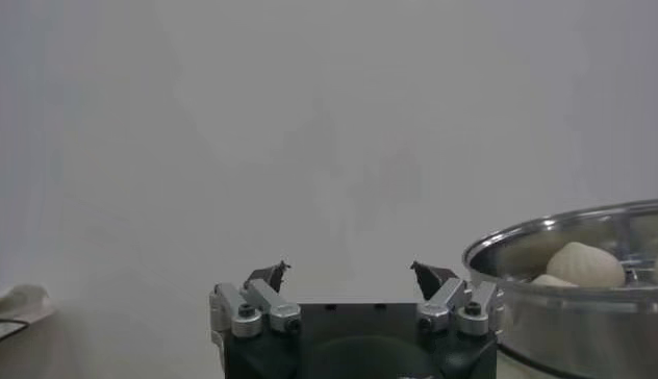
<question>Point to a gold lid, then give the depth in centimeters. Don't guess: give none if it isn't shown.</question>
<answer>none</answer>
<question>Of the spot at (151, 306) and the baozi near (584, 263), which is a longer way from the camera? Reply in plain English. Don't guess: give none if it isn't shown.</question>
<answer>That would be the spot at (151, 306).</answer>
